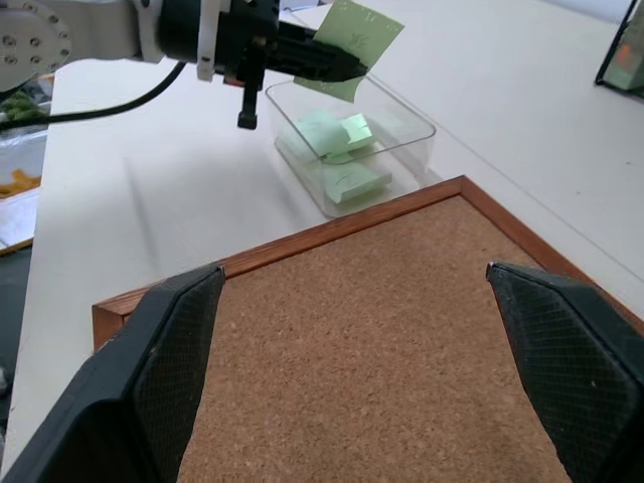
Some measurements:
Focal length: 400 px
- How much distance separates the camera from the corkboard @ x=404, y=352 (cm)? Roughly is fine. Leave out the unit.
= 22
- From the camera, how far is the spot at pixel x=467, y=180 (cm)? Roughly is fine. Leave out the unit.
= 32
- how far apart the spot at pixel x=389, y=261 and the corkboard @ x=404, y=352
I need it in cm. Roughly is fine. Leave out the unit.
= 7
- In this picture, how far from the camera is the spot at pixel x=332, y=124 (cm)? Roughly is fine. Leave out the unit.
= 36
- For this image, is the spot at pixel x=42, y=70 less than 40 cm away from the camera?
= Yes
